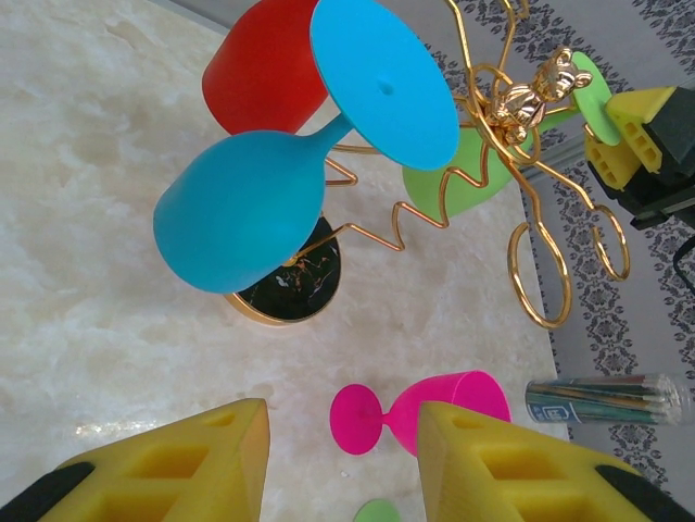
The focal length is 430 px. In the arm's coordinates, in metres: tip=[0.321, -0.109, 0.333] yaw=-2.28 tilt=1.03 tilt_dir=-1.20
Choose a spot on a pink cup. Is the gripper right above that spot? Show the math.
Pink cup: at (358, 419)
Spot straight below the gripper: (86, 435)
Gap right in the image ≈ 0.266 m
Gap up in the image ≈ 0.022 m
Image right, in the arm's axes = (cos(yaw), sin(yaw)) = (cos(-2.28), sin(-2.28)) = (-0.651, -0.759)
Image up, in the arm's axes = (-sin(yaw), cos(yaw)) = (0.759, -0.651)
Move = gap right × image right + gap up × image up = 0.266 × (-0.651, -0.759) + 0.022 × (0.759, -0.651) = (-0.156, -0.216) m
Goal = tip + move = (0.321, -0.109) + (-0.156, -0.216) = (0.165, -0.325) m
Distance to move = √((-0.156)² + (-0.216)²) = 0.266 m
Lined up (within 0.02 m)? 0.266 ≥ 0.02, so no
